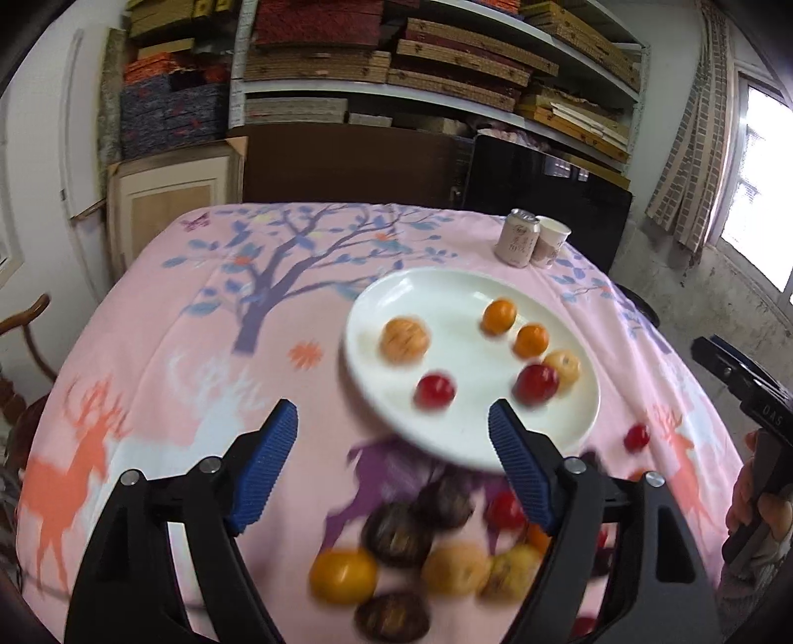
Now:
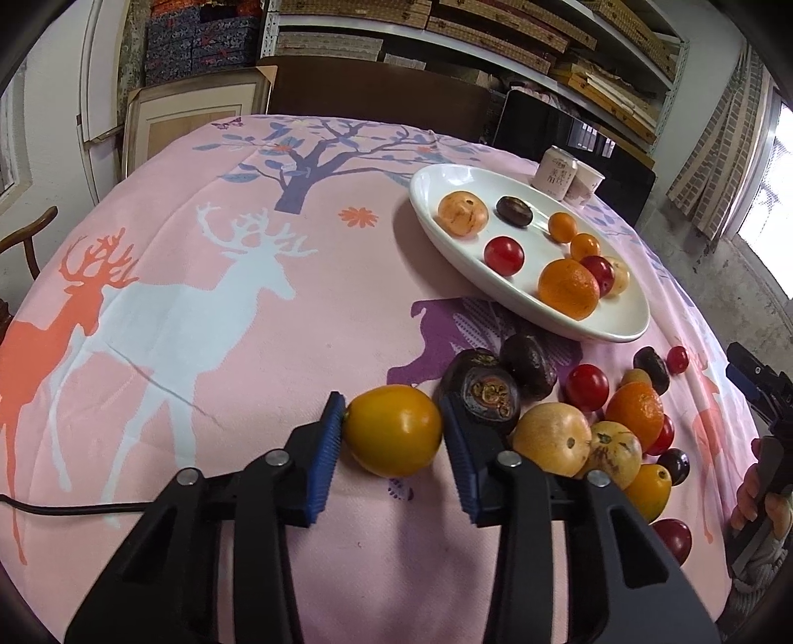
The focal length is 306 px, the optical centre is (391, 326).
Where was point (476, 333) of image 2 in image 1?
[406, 472]
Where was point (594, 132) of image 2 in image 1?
[566, 165]
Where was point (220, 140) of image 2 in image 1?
[186, 250]
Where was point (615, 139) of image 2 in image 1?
[587, 166]
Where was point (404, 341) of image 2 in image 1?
[340, 487]
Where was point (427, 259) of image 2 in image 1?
hidden
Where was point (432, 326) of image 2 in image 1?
[366, 470]
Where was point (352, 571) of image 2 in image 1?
out of view
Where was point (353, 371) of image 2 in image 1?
[299, 517]
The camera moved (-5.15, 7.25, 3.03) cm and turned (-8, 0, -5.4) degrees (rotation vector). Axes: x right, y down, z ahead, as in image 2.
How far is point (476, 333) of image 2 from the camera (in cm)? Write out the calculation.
Same point in image 1: (406, 472)
Lens distortion: too large to triangulate
Estimated depth ≈ 18.7 cm
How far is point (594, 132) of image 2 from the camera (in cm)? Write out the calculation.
Same point in image 1: (566, 165)
Lens distortion: too large to triangulate
Estimated depth ≈ 88.8 cm
